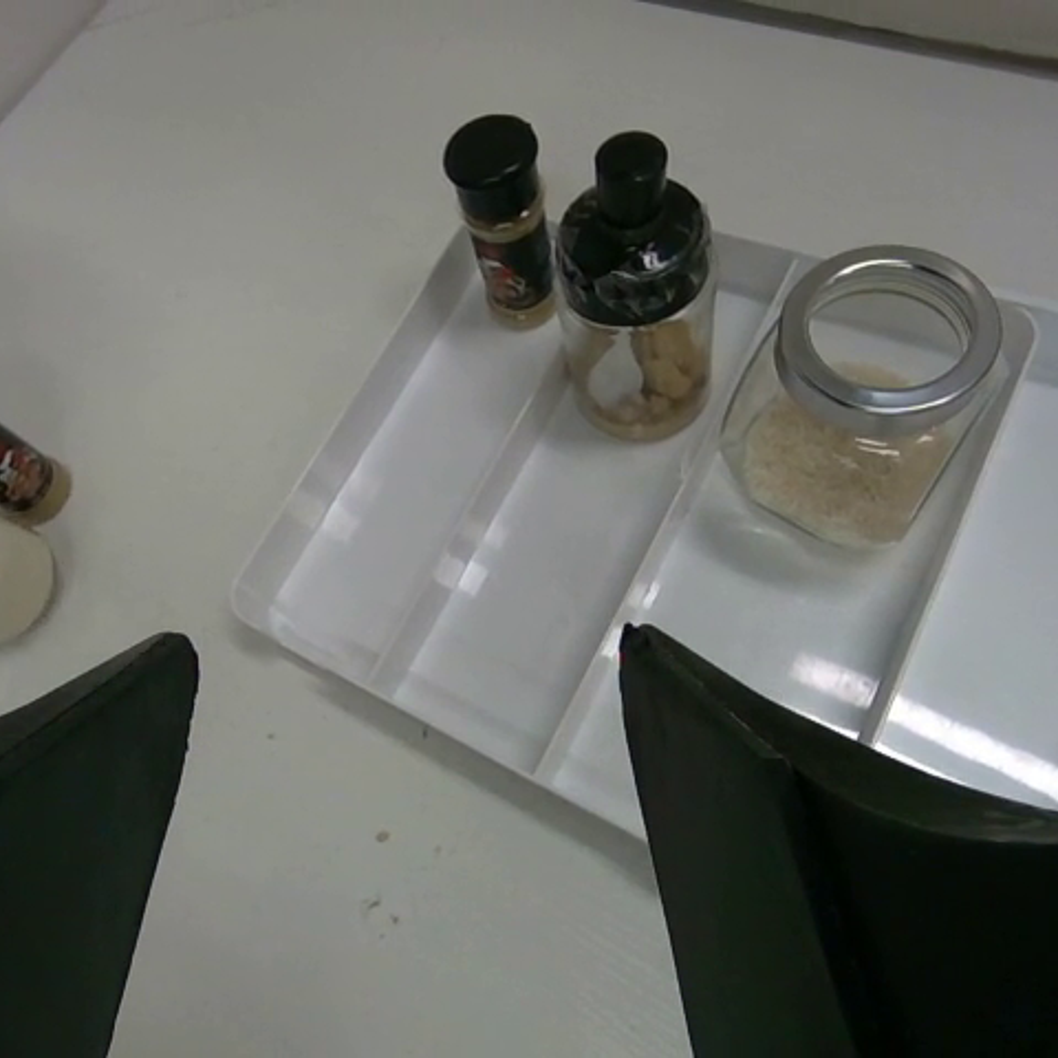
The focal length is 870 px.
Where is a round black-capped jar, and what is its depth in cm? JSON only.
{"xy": [488, 159], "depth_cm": 36.4}
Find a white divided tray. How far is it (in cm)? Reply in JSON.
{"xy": [459, 560], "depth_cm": 40.6}
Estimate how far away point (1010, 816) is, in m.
0.068
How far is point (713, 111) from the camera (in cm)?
48.4
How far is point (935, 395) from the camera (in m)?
0.276
